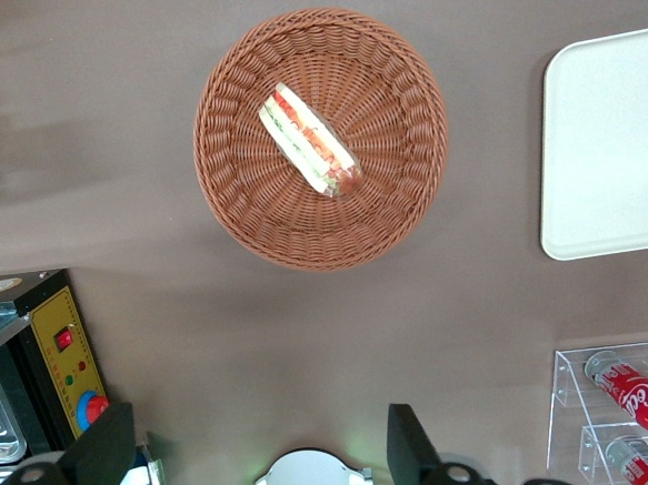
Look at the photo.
gap fingertips the sandwich - 0.347 metres
forward reach from fingertips to the round reddish-brown woven basket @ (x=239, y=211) - 0.402 metres
the round reddish-brown woven basket left or right of hand - Left
Gripper-view vertical move to the round reddish-brown woven basket - Up
